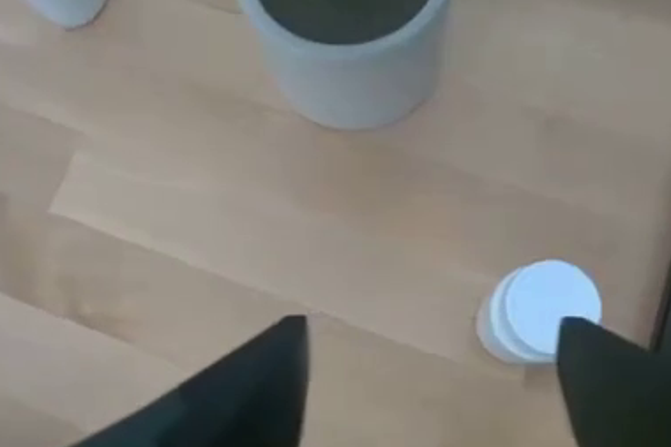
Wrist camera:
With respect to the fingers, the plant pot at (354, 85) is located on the left.
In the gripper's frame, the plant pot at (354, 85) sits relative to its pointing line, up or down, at 1.4 inches up.
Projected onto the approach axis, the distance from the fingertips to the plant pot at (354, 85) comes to 6.8 inches.
